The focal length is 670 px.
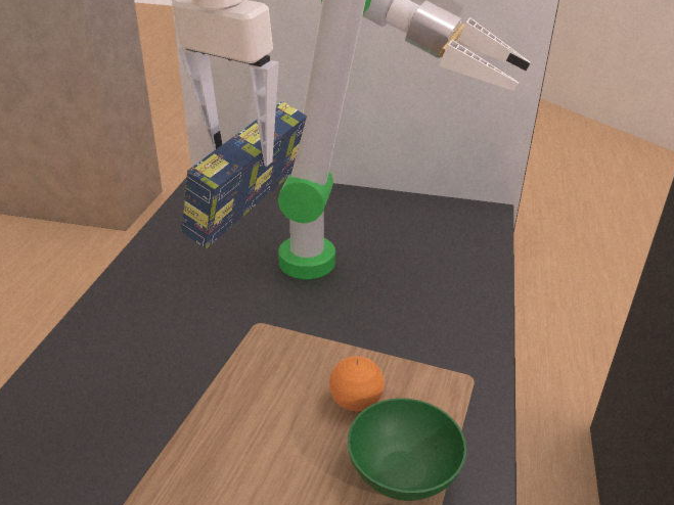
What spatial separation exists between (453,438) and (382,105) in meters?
0.748

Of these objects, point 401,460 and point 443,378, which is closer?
point 401,460

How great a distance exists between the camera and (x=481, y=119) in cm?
132.9

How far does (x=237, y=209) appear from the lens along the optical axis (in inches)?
30.85

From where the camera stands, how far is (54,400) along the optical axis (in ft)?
3.073

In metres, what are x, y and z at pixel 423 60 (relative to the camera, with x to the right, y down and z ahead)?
(0.169, -0.372, 1.290)

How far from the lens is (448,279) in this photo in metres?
1.187

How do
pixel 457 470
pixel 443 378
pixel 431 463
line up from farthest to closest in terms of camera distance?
pixel 443 378 → pixel 431 463 → pixel 457 470

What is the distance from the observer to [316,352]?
102.1cm

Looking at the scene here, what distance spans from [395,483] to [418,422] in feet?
0.286

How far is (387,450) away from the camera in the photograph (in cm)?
86.1

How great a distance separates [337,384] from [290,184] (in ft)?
1.159

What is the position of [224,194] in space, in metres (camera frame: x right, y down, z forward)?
(-0.122, -0.062, 0.725)

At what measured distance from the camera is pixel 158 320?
108.2 cm

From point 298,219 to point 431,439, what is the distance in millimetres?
435

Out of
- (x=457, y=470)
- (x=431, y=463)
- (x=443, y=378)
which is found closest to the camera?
(x=457, y=470)

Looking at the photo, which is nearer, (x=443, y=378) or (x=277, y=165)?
(x=277, y=165)

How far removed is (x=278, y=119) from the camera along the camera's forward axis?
791 millimetres

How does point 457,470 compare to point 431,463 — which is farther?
point 431,463

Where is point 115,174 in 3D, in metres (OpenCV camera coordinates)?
(-0.780, -0.275, 2.368)

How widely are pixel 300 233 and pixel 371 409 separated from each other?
0.389 meters

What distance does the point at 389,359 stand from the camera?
1.010 metres
